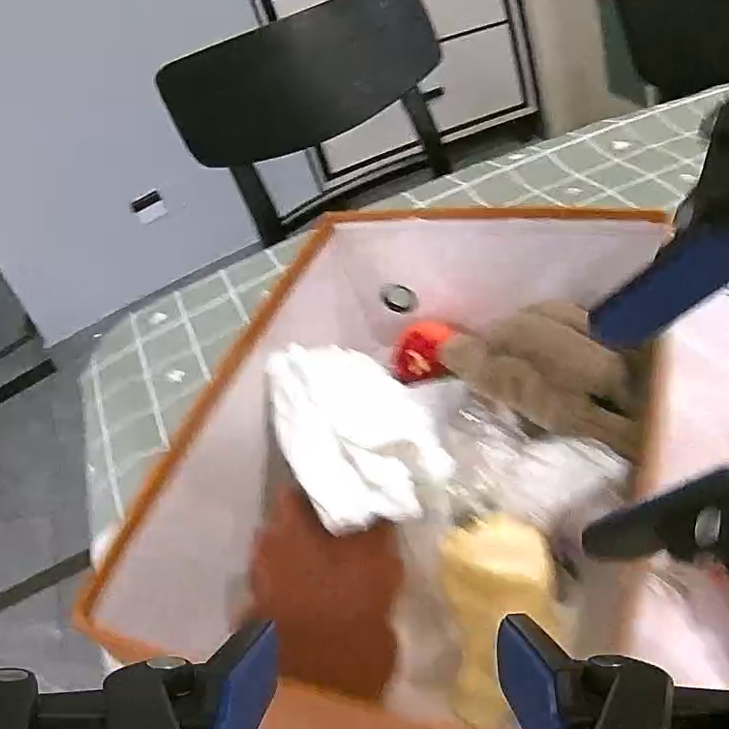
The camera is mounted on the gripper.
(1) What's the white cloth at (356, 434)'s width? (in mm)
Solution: 76
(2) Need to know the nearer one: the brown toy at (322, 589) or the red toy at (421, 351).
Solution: brown toy
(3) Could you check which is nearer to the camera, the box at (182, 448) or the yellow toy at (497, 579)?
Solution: yellow toy
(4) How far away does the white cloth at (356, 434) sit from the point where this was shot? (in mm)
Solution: 344
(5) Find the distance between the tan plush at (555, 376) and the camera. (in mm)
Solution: 324
